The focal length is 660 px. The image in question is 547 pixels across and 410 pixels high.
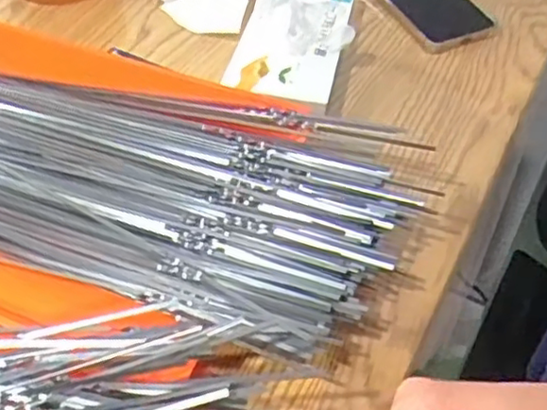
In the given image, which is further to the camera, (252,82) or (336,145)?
(252,82)

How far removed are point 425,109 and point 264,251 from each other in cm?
24.0

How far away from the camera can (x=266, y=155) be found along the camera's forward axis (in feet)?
1.552

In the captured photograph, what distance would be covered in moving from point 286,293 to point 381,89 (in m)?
0.258

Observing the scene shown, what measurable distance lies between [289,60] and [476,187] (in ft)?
0.597

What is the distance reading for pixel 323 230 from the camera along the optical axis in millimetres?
433

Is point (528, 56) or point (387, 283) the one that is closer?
point (387, 283)

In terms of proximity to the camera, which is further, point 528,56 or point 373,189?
point 528,56

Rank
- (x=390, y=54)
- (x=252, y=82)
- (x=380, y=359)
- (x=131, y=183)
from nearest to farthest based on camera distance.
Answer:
(x=380, y=359), (x=131, y=183), (x=252, y=82), (x=390, y=54)

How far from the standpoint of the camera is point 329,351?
39.2 centimetres

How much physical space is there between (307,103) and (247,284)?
186 mm

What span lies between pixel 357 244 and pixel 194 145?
14.1 centimetres

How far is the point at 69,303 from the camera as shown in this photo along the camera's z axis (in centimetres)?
41.7

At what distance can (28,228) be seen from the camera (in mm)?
444

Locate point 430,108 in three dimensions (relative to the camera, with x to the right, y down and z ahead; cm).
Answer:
(13.9, -8.6, 58.9)

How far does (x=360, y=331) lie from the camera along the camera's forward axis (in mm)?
431

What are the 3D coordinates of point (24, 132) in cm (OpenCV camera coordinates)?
(-19.0, -5.5, 49.8)

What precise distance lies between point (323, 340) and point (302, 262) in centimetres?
5.3

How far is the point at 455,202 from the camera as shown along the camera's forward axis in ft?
1.673

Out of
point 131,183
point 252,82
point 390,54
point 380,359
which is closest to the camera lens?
point 380,359

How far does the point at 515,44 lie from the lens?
0.655 metres

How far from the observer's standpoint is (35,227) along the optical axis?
1.457 ft

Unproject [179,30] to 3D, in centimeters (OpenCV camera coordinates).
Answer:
(-8.7, -16.3, 60.9)
